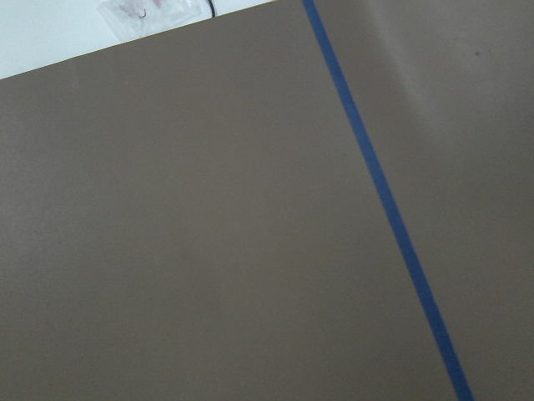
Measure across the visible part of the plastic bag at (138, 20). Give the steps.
Actual size: about 11.2 cm
Opposite edges: (105, 20), (187, 20)
Size in the image = 187 - 105 = 82 px
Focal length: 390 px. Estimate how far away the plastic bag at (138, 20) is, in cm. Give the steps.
Depth = focal length * actual size / size in the image = 390 * 11.2 / 82 = 53.3 cm
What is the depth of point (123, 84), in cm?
36.3
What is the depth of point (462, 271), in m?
0.284
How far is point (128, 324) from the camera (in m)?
0.299
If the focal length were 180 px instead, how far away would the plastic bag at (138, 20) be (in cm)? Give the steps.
Depth = focal length * actual size / size in the image = 180 * 11.2 / 82 = 24.6 cm
